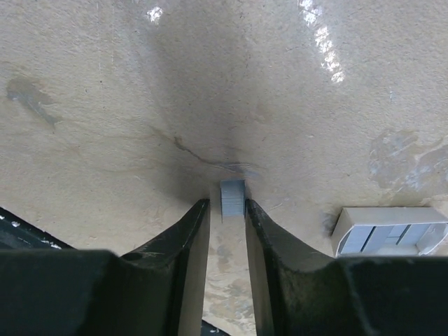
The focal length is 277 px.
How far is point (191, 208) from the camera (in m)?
0.13
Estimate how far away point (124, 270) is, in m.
0.04
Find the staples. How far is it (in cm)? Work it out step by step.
Location: (233, 198)
Edge pixels: (221, 199), (246, 197)
Apparent size = √((246 − 221)² + (199 − 197)²) = 25 px
Real size ≈ 1.3 cm
Distance = focal length × real size / apparent size = 277 × 1.3 / 25 = 14.4 cm
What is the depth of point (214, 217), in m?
0.16
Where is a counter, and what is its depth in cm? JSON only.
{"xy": [105, 105], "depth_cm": 11.2}
